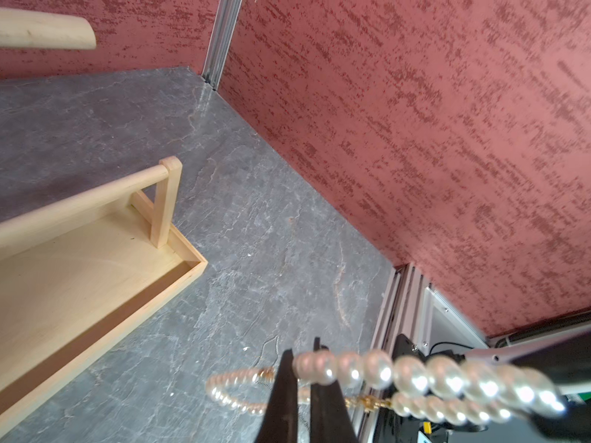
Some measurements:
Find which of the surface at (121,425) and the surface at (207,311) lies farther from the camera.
The surface at (207,311), by depth.
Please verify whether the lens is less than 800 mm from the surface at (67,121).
Yes
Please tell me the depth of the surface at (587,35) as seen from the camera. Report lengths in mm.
Its depth is about 350 mm.
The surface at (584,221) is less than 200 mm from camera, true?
No
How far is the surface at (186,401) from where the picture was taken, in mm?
The depth is 290 mm.
